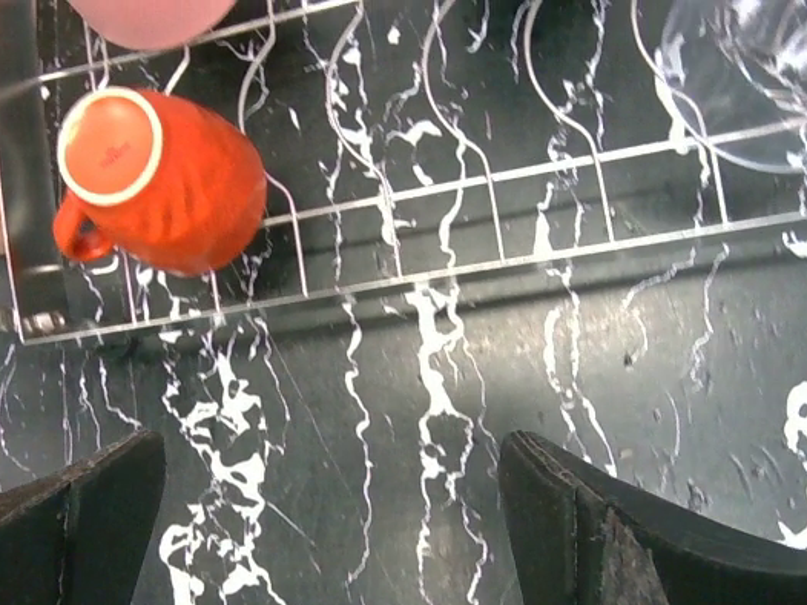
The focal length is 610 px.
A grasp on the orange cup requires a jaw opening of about 71 millimetres.
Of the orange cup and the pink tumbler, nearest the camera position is the orange cup.
